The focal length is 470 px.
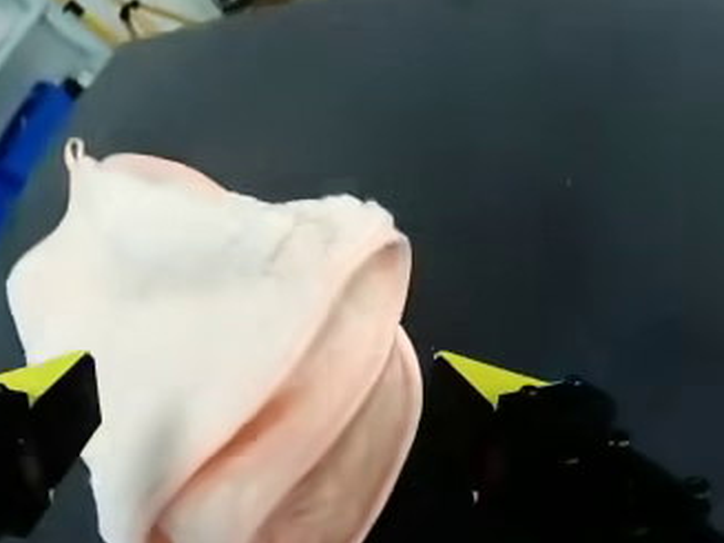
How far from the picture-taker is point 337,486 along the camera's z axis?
0.139 meters

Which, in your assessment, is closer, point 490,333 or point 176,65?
point 490,333

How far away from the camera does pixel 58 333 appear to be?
0.778 ft

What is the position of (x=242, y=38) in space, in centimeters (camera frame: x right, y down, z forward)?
(-10.6, -21.5, 38.3)

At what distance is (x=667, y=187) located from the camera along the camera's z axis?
0.143m

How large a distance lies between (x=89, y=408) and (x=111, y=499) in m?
0.074

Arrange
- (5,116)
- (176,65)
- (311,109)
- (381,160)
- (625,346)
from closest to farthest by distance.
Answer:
(625,346) < (381,160) < (311,109) < (176,65) < (5,116)

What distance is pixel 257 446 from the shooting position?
0.427 ft

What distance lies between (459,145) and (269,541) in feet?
0.575

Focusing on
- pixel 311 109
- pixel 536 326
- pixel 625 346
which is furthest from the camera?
pixel 311 109

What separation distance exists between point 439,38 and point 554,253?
0.149 meters

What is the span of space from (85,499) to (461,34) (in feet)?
1.179

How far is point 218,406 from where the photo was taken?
0.135 meters

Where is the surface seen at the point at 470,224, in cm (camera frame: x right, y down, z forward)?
(4.4, -1.8, 18.6)

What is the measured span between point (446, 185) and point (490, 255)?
0.042 metres

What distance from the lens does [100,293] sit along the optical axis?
22.6 centimetres

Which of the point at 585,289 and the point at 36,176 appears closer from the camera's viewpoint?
the point at 585,289

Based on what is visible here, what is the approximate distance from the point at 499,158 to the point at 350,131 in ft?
0.302

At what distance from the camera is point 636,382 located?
12.7 centimetres

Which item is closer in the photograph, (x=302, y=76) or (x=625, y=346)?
(x=625, y=346)

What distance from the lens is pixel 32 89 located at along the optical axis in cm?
158.6

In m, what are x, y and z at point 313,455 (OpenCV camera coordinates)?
(-0.012, 0.054, 0.130)

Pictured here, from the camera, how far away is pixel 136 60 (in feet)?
1.833
